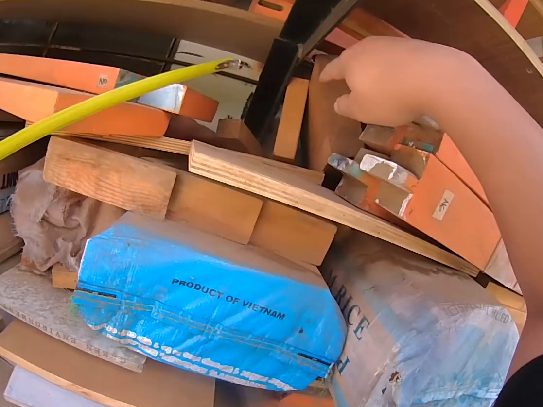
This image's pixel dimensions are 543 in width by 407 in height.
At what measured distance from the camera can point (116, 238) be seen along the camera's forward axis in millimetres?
275

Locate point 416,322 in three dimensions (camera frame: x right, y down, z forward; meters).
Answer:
(0.157, 0.121, 0.273)

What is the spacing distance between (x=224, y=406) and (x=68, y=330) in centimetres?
31.9

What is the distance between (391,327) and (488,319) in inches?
6.06

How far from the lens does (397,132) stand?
0.336 meters

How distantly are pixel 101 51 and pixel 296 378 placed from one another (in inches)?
35.70

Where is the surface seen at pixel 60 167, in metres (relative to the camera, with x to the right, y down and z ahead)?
(-0.269, -0.054, 0.314)

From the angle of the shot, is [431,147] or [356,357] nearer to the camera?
[431,147]

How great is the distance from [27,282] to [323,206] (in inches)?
19.09

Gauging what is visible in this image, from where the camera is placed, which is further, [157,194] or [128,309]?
[157,194]

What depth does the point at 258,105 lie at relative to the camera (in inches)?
23.99

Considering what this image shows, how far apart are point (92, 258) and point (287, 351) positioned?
25.9 centimetres

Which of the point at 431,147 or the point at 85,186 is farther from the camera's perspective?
the point at 85,186

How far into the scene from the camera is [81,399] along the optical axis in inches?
11.89

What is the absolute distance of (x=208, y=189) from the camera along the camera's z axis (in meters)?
0.357

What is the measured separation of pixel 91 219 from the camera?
17.32 inches

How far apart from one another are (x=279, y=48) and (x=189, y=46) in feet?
1.043

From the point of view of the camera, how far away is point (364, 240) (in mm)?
452

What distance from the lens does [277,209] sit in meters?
0.379

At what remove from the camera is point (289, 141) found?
1.735 feet

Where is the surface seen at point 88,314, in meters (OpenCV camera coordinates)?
(-0.209, 0.124, 0.277)
